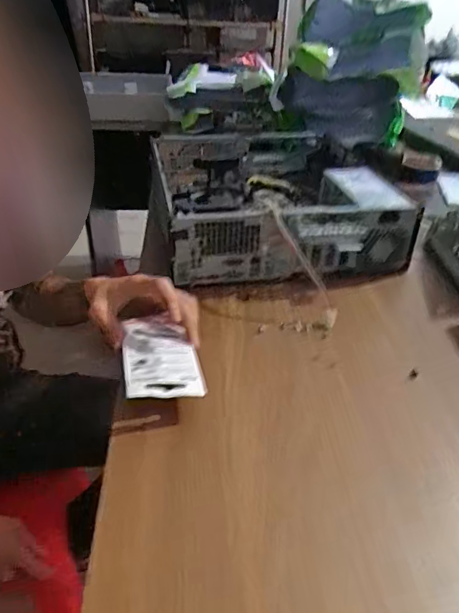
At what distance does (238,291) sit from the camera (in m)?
0.633

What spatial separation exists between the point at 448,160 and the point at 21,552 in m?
1.040

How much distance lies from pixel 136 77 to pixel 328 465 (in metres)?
1.421

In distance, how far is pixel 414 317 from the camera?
2.005 feet

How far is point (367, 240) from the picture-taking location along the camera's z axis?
63.7 centimetres

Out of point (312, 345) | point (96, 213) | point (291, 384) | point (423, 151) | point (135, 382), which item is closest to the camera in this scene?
point (135, 382)

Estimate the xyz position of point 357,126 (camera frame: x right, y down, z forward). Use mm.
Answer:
(265, -374, 1003)

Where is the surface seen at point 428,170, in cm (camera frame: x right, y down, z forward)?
(41.1, -27.9, 99.4)

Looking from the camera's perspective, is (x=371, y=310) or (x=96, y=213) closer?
(x=371, y=310)

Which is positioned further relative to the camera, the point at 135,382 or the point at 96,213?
the point at 96,213

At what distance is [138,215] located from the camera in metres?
2.409

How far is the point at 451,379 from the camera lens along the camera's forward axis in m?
0.498

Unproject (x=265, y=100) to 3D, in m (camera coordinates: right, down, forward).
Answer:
(0.085, -0.490, 1.147)

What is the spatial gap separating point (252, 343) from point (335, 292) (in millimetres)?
160

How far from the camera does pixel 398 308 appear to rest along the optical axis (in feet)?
2.046

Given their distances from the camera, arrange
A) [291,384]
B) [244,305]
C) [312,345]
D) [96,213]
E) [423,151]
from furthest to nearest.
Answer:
1. [96,213]
2. [423,151]
3. [244,305]
4. [312,345]
5. [291,384]

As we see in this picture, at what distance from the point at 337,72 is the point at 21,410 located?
2.956 ft

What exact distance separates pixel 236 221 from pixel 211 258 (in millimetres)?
57

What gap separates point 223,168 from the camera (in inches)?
36.77

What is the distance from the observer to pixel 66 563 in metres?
0.651

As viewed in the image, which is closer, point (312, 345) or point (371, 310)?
point (312, 345)

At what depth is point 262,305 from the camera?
1.980 ft

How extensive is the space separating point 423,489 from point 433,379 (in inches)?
5.16
